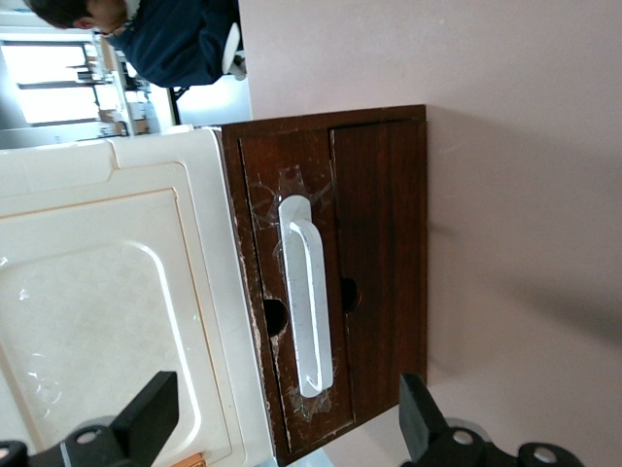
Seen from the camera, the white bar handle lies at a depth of 35 cm.
